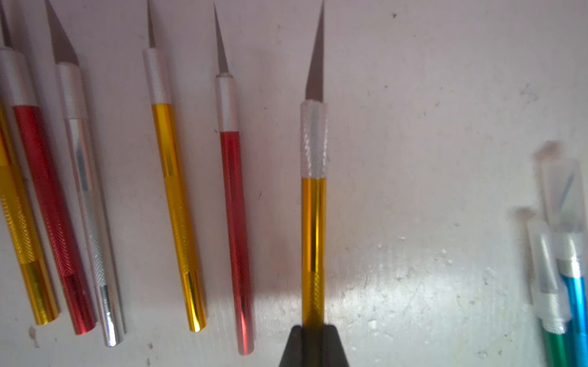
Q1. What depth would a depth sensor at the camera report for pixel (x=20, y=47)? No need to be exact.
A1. About 0.11 metres

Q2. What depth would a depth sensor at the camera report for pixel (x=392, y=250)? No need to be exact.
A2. About 0.12 metres

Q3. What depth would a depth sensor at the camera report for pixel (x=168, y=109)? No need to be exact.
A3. About 0.11 metres

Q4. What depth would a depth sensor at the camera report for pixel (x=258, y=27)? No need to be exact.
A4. About 0.11 metres

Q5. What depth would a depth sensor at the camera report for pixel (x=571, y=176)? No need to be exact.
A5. About 0.11 metres

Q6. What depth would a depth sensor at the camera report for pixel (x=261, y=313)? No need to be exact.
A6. About 0.12 metres

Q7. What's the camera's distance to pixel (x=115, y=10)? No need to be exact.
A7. About 0.11 metres

